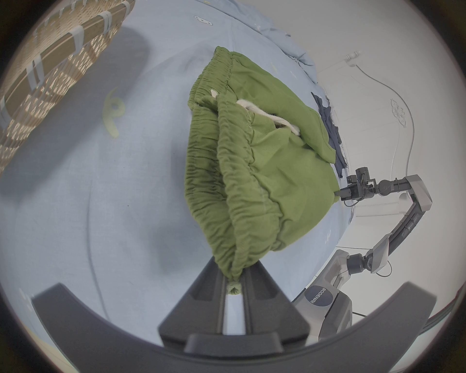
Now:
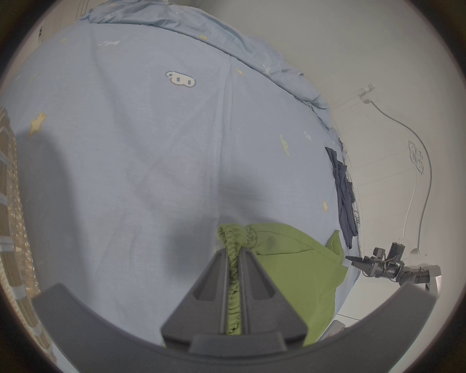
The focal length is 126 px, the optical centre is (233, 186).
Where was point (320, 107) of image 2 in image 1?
[306, 64]
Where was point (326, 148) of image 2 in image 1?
[312, 93]
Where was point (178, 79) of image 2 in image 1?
[202, 20]
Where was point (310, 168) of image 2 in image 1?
[296, 92]
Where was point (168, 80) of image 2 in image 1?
[196, 19]
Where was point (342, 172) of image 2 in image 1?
[327, 112]
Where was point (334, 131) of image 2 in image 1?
[321, 89]
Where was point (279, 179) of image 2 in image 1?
hidden
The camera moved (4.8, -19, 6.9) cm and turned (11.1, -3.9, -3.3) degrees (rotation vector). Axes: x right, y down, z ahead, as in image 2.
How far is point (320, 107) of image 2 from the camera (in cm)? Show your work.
In image 1: (306, 64)
Lens distortion: too large to triangulate
Depth by eye ≈ 57.3 cm
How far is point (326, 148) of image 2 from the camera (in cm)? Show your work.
In image 1: (312, 93)
Lens distortion: too large to triangulate
Depth by eye ≈ 48.9 cm
